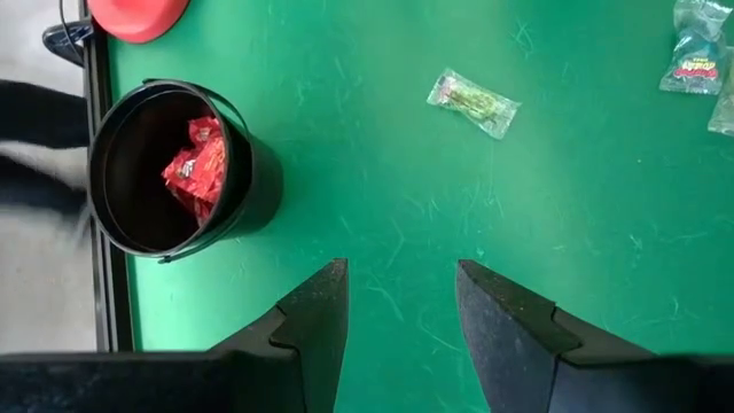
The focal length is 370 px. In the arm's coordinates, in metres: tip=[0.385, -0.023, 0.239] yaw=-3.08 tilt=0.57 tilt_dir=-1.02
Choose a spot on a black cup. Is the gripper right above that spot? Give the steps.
Black cup: pixel (258, 182)
Spot straight below the gripper: (459, 268)
Error right in the picture ≈ -0.168 m
Error up in the picture ≈ 0.075 m
Picture right, in the arm's axes = (cos(yaw), sin(yaw)) = (cos(-3.08), sin(-3.08)) = (-0.998, -0.062)
Picture up, in the arm's axes = (-sin(yaw), cos(yaw)) = (0.062, -0.998)
Move = error right · picture right + error up · picture up = -0.168 · (-0.998, -0.062) + 0.075 · (0.062, -0.998) = (0.172, -0.064) m
New position = tip + move = (0.385, -0.023) + (0.172, -0.064) = (0.557, -0.087) m
Distance to move = √(0.172² + (-0.064)²) = 0.184 m
Lined up (within 0.02 m)? 0.184 ≥ 0.02, so no
